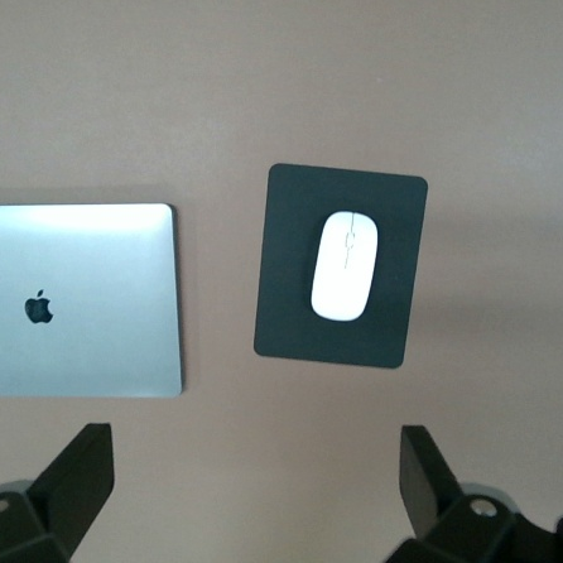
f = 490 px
Sideways, where's the white mouse compared to the fingertips? -> right: 7.2 centimeters
To get the white mouse straight ahead of the gripper, up or down in its camera view? -> up
Please estimate how far the white mouse lies ahead of the gripper tips along its pointing axis. -> 33.4 centimeters
